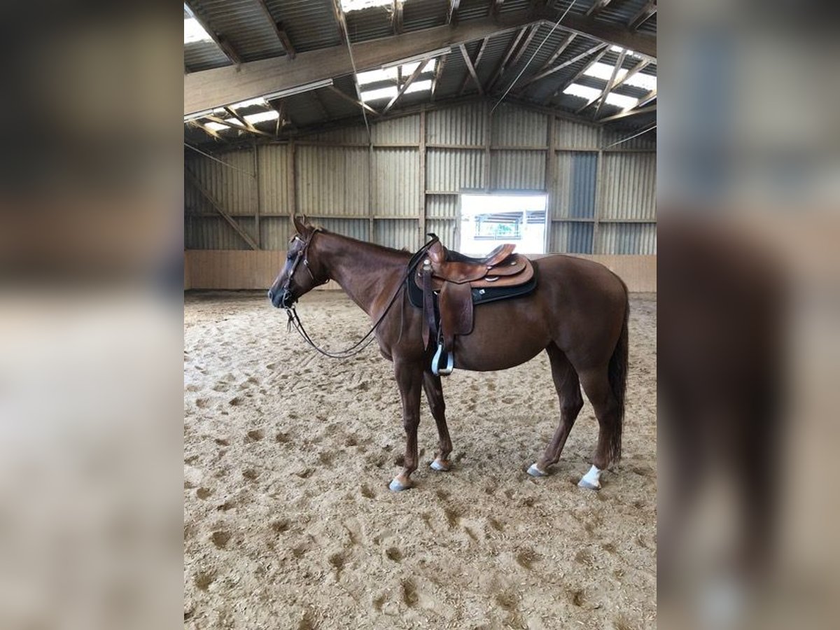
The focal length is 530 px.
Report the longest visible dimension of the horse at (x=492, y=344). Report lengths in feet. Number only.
7.1

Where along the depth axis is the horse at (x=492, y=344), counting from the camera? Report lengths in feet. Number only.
10.1

